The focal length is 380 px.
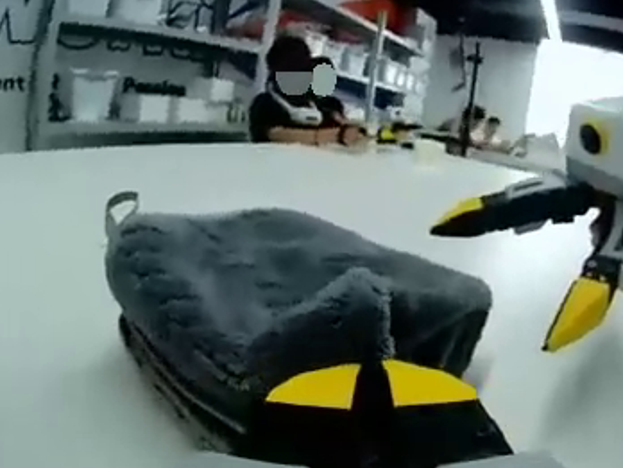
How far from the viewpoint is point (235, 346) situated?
14.0cm

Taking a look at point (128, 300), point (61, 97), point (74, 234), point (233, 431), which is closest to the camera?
point (233, 431)

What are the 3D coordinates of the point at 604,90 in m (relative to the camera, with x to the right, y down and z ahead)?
(4.424, -2.133, 4.226)

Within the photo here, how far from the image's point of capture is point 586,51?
4281 millimetres

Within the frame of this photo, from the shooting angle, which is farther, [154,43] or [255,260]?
[154,43]

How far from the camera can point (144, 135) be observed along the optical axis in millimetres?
2527

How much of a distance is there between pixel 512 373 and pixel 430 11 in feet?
20.166

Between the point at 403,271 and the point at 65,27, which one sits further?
the point at 65,27

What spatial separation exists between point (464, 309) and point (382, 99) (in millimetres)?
4983

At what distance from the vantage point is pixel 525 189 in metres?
0.276

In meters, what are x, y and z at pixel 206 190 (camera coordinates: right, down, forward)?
(-0.171, -0.066, 0.598)

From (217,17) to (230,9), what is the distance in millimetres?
141

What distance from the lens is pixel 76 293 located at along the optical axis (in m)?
0.256

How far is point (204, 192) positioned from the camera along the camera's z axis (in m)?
0.578

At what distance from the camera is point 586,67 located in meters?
4.336

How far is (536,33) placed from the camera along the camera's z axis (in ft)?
15.078

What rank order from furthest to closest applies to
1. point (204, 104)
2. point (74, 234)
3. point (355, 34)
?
1. point (355, 34)
2. point (204, 104)
3. point (74, 234)

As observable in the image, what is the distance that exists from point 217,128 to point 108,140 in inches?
31.79

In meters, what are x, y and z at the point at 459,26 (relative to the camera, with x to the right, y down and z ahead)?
(2.323, -3.366, 5.164)

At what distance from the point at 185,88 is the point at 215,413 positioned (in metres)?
2.993

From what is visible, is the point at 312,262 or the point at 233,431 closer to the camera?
the point at 233,431

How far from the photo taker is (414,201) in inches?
27.85

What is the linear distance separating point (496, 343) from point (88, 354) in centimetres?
28.6
